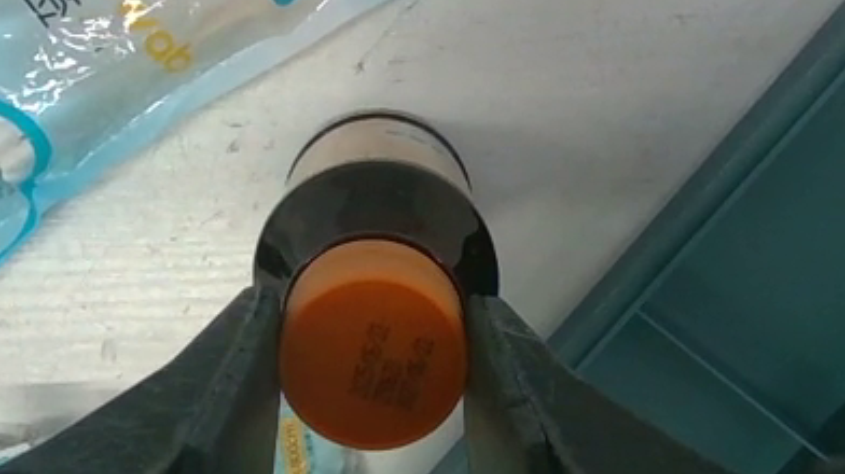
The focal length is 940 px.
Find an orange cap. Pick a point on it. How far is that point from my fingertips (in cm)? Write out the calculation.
Where the fingertips would meet: pixel (370, 311), depth: about 14.9 cm
Orange cap: pixel (373, 322), depth: about 13.4 cm
Forward = object depth - fingertip depth = 13.4 - 14.9 = -1.5 cm
Right of the fingertips: about 0.1 cm
Down from the fingertips: about 0.0 cm
Total distance = sqrt(forward^2 + right^2 + down^2) = sqrt((-1.5)^2 + 0.1^2 + 0.0^2) = 1.5 cm
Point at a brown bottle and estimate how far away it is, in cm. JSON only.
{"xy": [373, 242], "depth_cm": 14.6}
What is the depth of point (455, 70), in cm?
22.4
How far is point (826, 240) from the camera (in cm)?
23.2
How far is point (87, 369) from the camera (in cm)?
24.0
